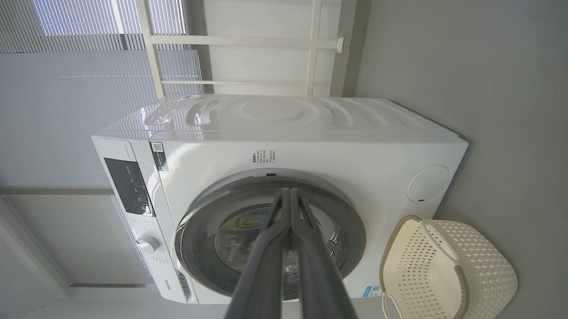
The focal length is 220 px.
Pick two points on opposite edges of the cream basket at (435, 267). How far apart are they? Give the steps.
True span ≈ 28.9 cm
Endpoints: (380, 267), (512, 267)
Apparent span = 512 - 380 = 132 px
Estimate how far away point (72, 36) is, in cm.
102.5
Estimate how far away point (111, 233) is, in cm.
162.8
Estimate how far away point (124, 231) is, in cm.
162.8
